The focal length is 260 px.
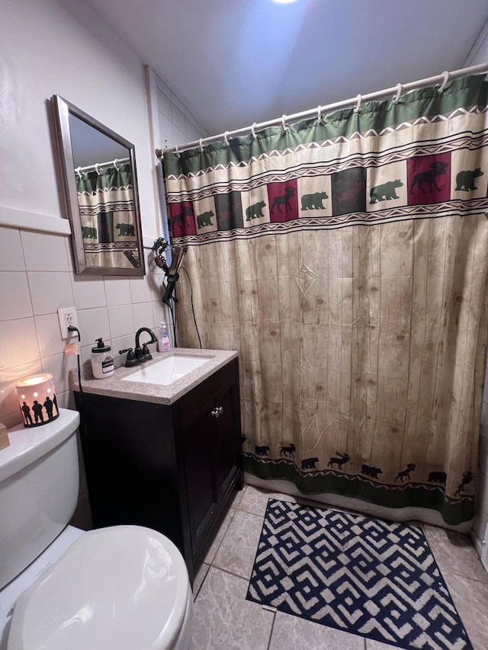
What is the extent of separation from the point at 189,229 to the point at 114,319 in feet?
2.17

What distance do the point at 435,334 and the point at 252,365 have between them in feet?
3.00

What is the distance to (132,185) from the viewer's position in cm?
131

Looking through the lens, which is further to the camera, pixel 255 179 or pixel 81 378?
pixel 255 179

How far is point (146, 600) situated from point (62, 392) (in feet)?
2.41

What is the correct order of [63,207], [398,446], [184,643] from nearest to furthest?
[184,643]
[63,207]
[398,446]

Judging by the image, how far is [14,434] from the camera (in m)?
0.78

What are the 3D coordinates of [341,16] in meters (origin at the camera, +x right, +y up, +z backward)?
(0.43, 1.36, -1.12)

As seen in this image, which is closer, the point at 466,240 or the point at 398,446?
the point at 466,240

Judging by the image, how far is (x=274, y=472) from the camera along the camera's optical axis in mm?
1534

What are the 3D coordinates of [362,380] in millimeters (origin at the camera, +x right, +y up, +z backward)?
(613, -288, -1322)

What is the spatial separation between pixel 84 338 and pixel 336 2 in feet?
5.80

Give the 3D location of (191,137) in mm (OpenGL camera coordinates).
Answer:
(-360, 1274, -1737)

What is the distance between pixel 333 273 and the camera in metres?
1.29

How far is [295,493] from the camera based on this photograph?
153 centimetres

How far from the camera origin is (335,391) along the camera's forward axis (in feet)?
4.50

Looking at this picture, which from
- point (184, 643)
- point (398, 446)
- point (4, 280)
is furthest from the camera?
point (398, 446)

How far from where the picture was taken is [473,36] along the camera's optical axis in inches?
47.6

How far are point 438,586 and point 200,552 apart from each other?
1004 mm

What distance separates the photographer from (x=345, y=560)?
1.16 meters

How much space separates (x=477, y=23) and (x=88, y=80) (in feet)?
5.71

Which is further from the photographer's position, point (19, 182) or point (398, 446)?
point (398, 446)

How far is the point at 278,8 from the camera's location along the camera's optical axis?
107 centimetres
